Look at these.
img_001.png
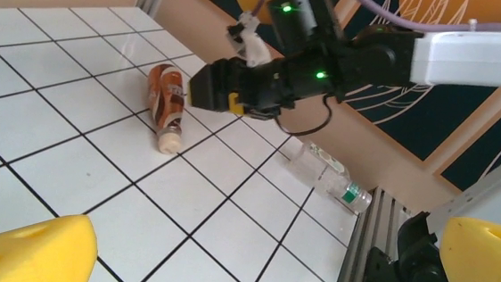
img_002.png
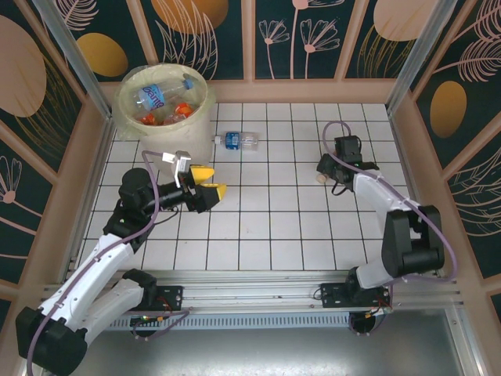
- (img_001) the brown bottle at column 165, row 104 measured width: 57 mm.
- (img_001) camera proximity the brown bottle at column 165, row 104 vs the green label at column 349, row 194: The brown bottle.
